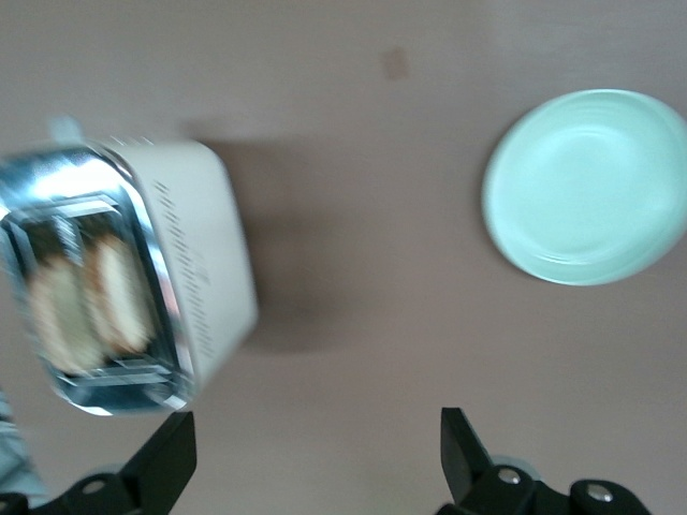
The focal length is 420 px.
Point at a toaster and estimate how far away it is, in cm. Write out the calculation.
Pixel: (122, 241)
Edge pixels: (99, 143), (161, 409)
Apparent size = sqrt((161 - 99)^2 + (409 - 143)^2) = 273 px
Physical size ≈ 24.0 cm
Depth = focal length * physical size / apparent size = 420 * 24.0 / 273 = 36.9 cm
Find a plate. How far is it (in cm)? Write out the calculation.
Pixel: (585, 190)
Edge pixels: (585, 91), (585, 284)
Apparent size = 284 - 91 = 193 px
Physical size ≈ 20.0 cm
Depth = focal length * physical size / apparent size = 420 * 20.0 / 193 = 43.5 cm
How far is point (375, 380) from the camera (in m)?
0.549
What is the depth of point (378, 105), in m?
0.450
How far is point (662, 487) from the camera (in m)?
0.528
